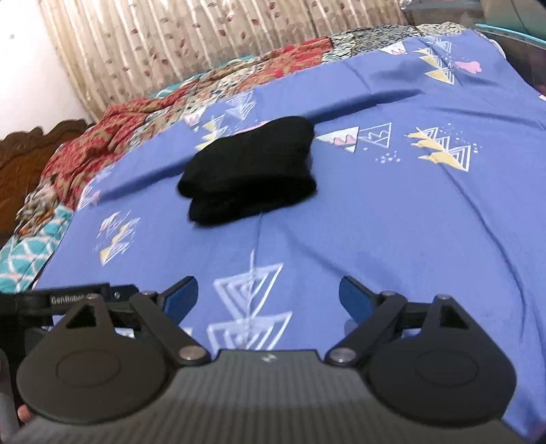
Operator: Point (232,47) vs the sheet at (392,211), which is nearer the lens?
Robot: the sheet at (392,211)
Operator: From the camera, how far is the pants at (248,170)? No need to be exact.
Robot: 33 centimeters
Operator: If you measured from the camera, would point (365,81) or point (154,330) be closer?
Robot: point (154,330)
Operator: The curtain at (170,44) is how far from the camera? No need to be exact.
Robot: 103 centimeters
